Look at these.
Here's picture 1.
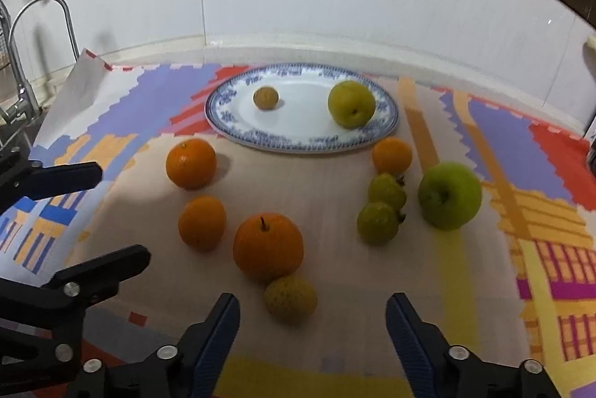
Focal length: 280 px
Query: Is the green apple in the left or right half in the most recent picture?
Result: right
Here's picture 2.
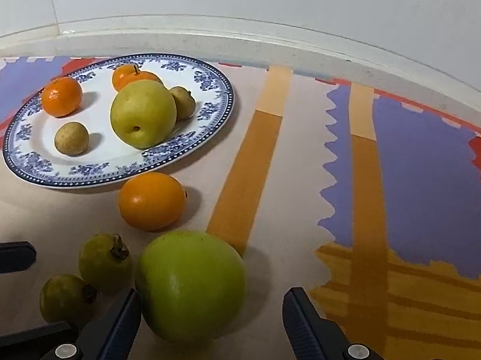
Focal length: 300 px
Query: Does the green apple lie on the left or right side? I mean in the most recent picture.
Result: left
